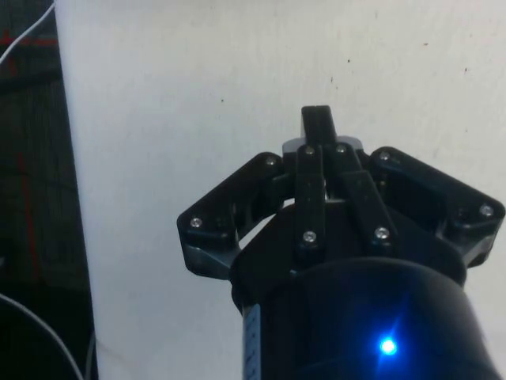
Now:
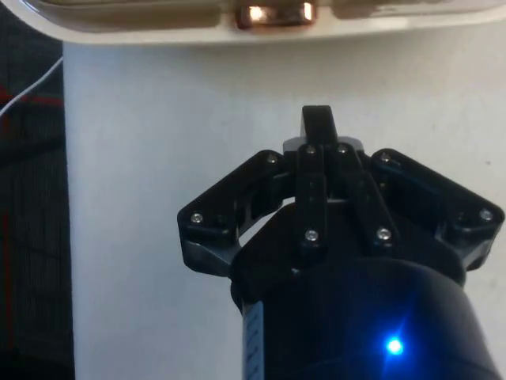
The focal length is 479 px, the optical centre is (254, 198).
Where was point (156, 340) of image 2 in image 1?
[150, 224]
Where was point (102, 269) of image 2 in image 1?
[98, 165]
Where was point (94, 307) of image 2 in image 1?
[95, 199]
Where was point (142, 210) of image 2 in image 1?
[128, 109]
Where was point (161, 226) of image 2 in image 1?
[145, 124]
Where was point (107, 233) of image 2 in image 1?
[99, 132]
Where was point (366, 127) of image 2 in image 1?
[315, 20]
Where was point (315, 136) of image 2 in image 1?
on the gripper
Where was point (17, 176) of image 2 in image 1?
[26, 117]
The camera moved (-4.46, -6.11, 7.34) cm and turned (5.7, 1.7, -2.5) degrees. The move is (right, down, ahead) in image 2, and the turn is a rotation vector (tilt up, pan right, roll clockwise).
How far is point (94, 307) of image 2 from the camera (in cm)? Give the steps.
Same point in image 1: (95, 199)
Lens distortion: small
Corrected for the turn = (95, 199) rotated by (-5.7, -1.7, 2.5) degrees = (77, 240)
Disparity in y = 240 - 307 = -67 px
Pixels from centre = 240 - 198 = 42 px
Depth = (focal length * move down - pixels from centre * move ahead) / disparity = (479 * (-6.11) - 42 * 7.34) / (-67) = (-2926.69 - 308.28) / (-67) = -3234.97 / (-67) = 48.3 cm
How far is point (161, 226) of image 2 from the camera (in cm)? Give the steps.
Same point in image 1: (145, 124)
Lens distortion: small
Corrected for the turn = (145, 124) rotated by (-5.7, -1.7, 2.5) degrees = (134, 167)
Disparity in y = 167 - 226 = -59 px
Pixels from centre = 167 - 198 = -31 px
Depth = (focal length * move down - pixels from centre * move ahead) / disparity = (479 * (-6.11) - (-31) * 7.34) / (-59) = (-2926.69 - (-227.54)) / (-59) = -2699.15 / (-59) = 45.7 cm
